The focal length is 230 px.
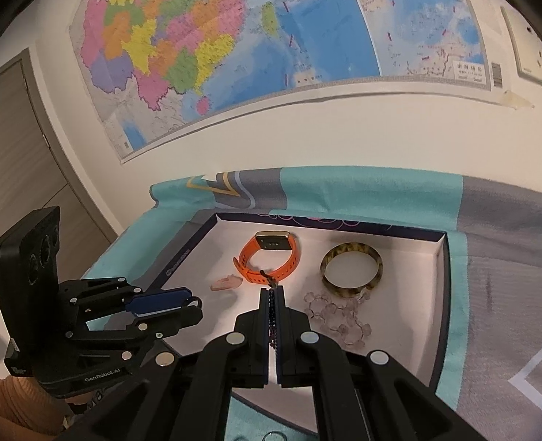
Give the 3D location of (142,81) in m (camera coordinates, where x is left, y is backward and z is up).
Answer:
(0.268, -0.349, 0.301)

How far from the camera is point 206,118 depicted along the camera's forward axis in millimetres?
350

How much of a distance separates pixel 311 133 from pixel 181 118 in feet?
0.844

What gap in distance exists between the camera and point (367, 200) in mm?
271

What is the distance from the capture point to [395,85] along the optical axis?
0.607 ft

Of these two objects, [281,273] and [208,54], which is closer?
[281,273]

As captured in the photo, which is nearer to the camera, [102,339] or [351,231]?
[102,339]

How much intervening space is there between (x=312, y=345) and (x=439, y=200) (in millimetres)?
247

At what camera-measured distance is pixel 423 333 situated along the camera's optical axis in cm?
12.9

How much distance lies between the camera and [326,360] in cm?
6.2

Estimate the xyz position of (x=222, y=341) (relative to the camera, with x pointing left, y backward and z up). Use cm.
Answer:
(1.8, -7.2, -4.4)

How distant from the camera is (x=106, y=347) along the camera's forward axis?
99mm

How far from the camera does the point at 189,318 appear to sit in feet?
0.502

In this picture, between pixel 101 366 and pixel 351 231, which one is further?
pixel 351 231

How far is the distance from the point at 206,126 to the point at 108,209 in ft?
4.027

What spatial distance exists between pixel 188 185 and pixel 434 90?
0.467 m

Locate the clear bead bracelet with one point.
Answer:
[341,316]

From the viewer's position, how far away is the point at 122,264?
0.365 metres
